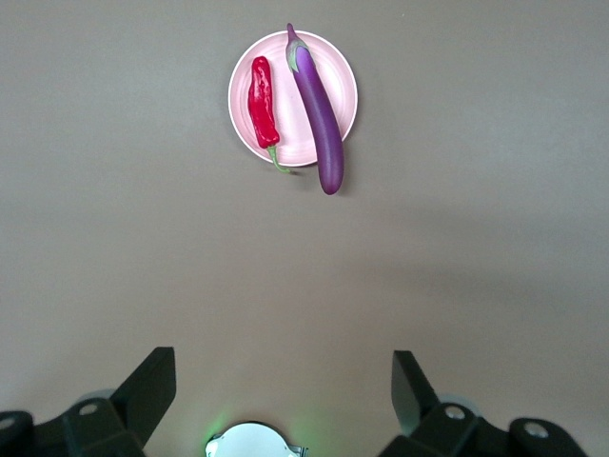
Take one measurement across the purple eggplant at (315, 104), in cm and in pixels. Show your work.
Physical size ≈ 22.8 cm
Edges: (297, 35), (338, 188)
Size in pixels = √((338 - 297)² + (188 - 35)²) = 158 px
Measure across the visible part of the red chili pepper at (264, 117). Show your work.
Physical size ≈ 15.4 cm
Edges: (254, 60), (273, 163)
Size in pixels = √((273 - 254)² + (163 - 60)²) = 105 px
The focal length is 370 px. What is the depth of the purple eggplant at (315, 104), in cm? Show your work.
Distance from the camera = focal length · physical size / size in pixels = 370 · 22.8 / 158 = 53.4 cm
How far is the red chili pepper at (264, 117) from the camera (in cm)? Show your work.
Distance from the camera = focal length · physical size / size in pixels = 370 · 15.4 / 105 = 54.3 cm
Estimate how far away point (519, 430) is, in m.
0.096
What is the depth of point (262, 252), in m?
0.644
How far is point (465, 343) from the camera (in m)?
0.660
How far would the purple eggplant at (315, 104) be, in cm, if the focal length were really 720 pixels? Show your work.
Distance from the camera = focal length · physical size / size in pixels = 720 · 22.8 / 158 = 103.9 cm
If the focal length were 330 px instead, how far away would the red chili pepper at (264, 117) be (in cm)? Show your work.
Distance from the camera = focal length · physical size / size in pixels = 330 · 15.4 / 105 = 48.4 cm
